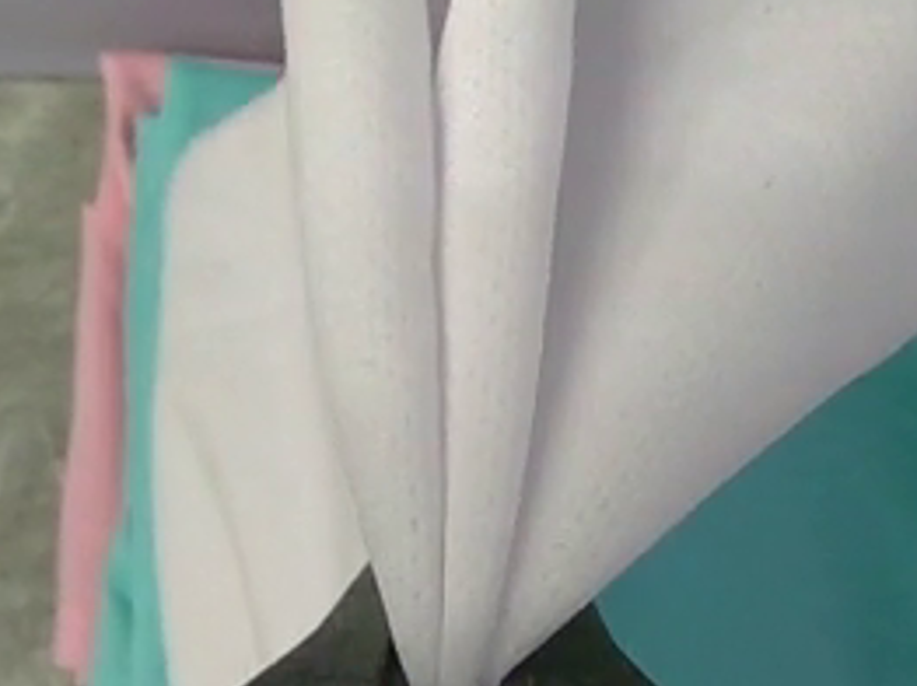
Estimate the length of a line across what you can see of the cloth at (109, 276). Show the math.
Actual size ~ 16.2 cm
Edge pixels: (69, 669), (132, 52)
Size in the image = sqrt((132 - 69)**2 + (669 - 52)**2) = 620 px
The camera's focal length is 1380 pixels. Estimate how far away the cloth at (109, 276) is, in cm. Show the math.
Depth = focal length * actual size / size in the image = 1380 * 16.2 / 620 = 36.1 cm
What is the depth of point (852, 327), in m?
0.128
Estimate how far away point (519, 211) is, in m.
0.105
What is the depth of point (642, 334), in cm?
11.3
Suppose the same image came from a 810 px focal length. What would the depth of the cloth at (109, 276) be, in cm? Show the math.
Depth = focal length * actual size / size in the image = 810 * 16.2 / 620 = 21.2 cm
